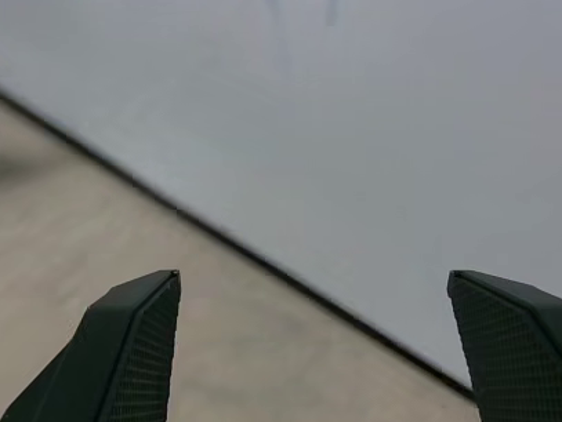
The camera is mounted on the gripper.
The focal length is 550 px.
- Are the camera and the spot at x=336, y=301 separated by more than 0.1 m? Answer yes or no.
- Yes.
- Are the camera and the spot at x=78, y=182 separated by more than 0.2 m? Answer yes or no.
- Yes.
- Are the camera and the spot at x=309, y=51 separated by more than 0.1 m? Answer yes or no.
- Yes.
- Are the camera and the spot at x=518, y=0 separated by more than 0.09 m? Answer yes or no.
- Yes.
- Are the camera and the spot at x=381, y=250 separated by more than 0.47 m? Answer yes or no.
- No.
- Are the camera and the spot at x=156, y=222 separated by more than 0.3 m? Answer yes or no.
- No.
